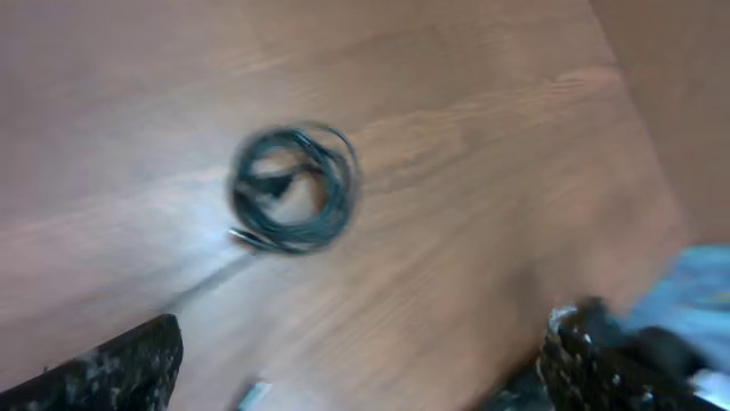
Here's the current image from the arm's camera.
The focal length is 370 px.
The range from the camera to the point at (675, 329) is 0.897 m.
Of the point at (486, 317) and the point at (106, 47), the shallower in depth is the point at (106, 47).
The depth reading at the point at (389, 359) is 0.415 m.
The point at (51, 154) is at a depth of 0.310 m.
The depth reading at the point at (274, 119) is 0.410 m.
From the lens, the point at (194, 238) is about 0.347 m away.
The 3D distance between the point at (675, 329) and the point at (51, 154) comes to 1.227 m.
